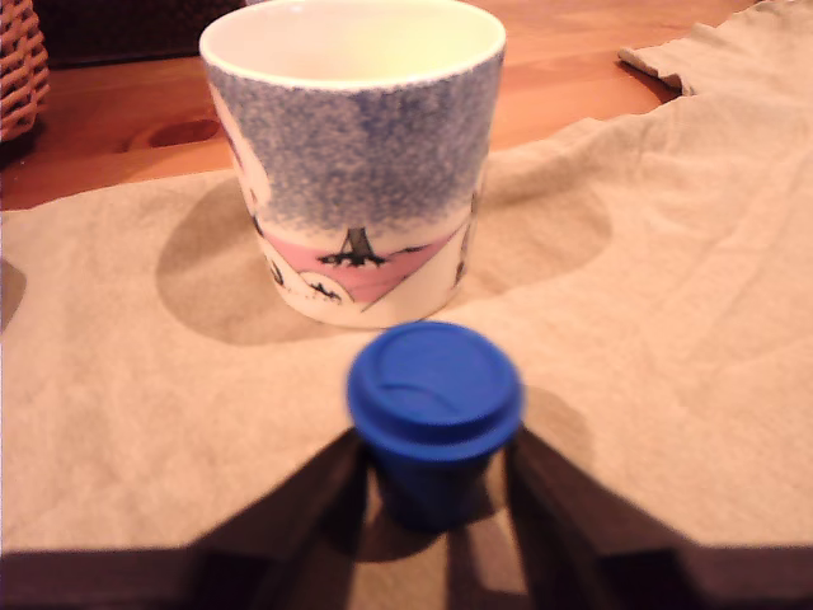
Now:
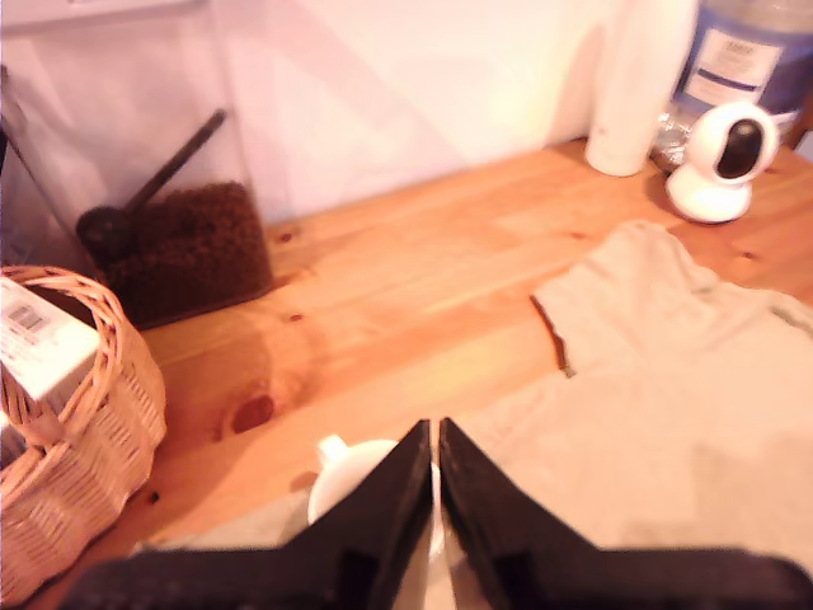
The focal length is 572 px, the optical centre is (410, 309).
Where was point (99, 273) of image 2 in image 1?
out of view
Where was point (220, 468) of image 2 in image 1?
[112, 175]
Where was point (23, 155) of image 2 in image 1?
out of view
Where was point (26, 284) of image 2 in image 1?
out of view
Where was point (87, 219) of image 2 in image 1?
out of view
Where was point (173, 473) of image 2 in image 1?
[35, 177]
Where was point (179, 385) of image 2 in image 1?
[86, 107]
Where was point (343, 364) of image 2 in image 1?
hidden
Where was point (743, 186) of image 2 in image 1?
out of view
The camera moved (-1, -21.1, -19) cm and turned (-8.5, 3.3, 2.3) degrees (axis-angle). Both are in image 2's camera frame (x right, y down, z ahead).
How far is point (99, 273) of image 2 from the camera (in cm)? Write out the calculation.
Same point in image 1: out of view, so can't triangulate
Depth ≈ 46.2 cm
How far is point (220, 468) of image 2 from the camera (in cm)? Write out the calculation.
Same point in image 1: (112, 175)
Lens distortion: small
With the camera's turn undone = (112, 175) rotated by (8.5, -3.3, -2.3) degrees = (46, 89)
Disparity in y = 89 − 468 = -379 px
Pixels from centre = 89 − 309 = -220 px
Depth = (focal length × move down − pixels from centre × move ahead) / disparity = (572 × (-21.1) − (-220) × (-19)) / (-379) = (-12069.2 − 4180) / (-379) = -16249.2 / (-379) = 42.9 cm
